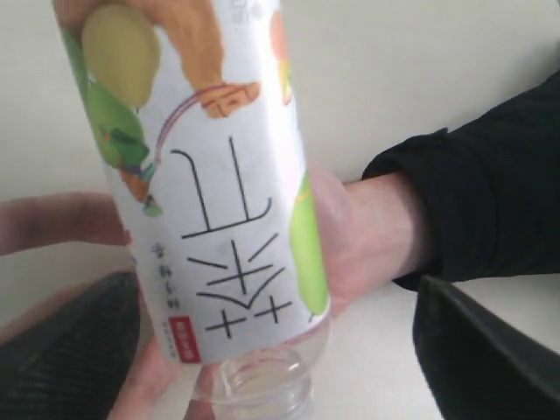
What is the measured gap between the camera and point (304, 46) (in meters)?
0.339

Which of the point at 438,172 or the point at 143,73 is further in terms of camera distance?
the point at 438,172

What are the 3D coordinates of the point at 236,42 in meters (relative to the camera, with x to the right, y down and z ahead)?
(-0.008, -0.030, 0.088)

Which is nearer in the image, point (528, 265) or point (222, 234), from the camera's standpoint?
point (222, 234)

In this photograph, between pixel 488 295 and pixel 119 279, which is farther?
pixel 488 295

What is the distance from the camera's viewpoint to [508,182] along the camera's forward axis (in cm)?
25.3

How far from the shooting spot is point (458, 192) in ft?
0.793

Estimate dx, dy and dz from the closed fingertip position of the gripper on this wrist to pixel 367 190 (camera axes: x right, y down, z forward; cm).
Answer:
(4.6, -3.2, 10.9)

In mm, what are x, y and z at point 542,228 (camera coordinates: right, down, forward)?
(160, 23, 263)

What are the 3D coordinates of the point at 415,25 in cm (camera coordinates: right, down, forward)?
(12.9, -15.6, 41.0)

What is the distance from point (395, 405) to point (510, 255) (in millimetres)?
117

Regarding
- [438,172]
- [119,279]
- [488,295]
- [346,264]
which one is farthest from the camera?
[488,295]

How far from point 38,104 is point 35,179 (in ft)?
0.142

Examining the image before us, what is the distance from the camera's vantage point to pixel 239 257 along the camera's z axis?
10.0 cm

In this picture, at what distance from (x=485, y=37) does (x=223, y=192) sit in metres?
0.458

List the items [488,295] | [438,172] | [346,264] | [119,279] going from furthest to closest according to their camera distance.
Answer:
[488,295]
[438,172]
[346,264]
[119,279]

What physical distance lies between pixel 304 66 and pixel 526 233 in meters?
0.190

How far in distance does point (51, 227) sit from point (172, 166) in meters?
0.089

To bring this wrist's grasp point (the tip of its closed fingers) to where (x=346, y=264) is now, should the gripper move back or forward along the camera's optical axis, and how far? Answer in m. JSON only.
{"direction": "forward", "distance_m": 0.088}

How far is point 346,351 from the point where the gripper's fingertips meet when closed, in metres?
0.171

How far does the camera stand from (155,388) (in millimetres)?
162

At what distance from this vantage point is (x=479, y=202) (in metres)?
0.245

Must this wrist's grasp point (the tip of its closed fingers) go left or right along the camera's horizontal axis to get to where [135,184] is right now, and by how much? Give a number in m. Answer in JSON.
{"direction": "left", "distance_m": 0.033}

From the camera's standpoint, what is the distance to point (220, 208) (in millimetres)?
96

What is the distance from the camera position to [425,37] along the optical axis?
0.412 metres

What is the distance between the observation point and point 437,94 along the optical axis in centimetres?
39.2
